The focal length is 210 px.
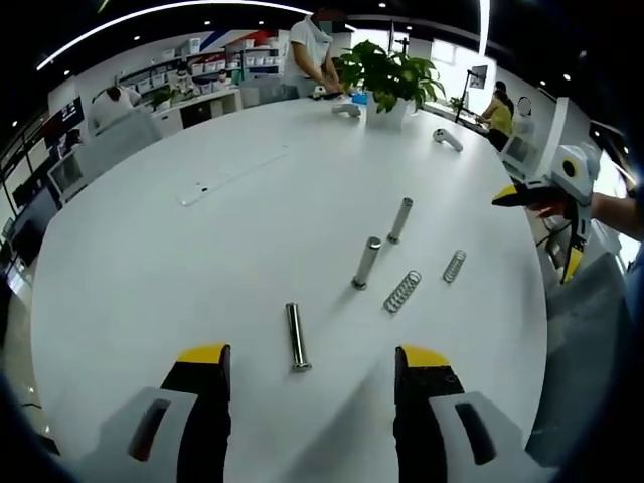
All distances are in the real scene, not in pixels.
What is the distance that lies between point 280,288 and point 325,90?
135.1 centimetres

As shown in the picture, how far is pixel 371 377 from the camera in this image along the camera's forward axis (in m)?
0.145

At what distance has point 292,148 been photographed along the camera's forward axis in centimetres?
43.7

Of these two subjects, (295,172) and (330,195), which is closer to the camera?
(330,195)

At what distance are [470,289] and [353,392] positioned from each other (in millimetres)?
180

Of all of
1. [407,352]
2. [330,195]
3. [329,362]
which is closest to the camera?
[407,352]

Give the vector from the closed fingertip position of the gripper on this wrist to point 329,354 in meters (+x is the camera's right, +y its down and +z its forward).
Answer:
(0.007, 0.026, 0.043)

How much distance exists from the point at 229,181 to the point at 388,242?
10.84 inches

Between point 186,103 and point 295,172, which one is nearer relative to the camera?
point 295,172

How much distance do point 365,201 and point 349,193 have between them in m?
0.029

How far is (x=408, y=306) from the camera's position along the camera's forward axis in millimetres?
190

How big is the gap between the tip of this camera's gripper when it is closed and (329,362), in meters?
0.050

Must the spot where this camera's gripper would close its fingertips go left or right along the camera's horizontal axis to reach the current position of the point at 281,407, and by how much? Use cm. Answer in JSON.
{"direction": "left", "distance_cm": 3.0}

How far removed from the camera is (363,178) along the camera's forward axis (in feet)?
1.156

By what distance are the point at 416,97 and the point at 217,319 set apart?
32.30 inches

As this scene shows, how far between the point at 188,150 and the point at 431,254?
0.611 m

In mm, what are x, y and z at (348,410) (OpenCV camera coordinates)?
(24, 121, 127)

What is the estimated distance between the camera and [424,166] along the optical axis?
0.423 m

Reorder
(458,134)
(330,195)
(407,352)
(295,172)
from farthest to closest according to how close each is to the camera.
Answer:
(458,134) → (295,172) → (330,195) → (407,352)

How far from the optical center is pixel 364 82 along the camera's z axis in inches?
20.86

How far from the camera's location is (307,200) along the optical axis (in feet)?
0.976

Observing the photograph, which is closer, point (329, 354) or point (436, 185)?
point (329, 354)

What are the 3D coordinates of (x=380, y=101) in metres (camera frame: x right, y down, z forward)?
(0.203, -0.476, 0.532)

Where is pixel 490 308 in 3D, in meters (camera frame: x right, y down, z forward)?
(0.207, 0.069, 0.184)

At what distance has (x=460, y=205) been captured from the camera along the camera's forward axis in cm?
32.4

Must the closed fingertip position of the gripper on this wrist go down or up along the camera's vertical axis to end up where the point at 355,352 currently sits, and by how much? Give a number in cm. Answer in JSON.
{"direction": "down", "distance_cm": 2.6}

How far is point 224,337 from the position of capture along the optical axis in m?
0.162
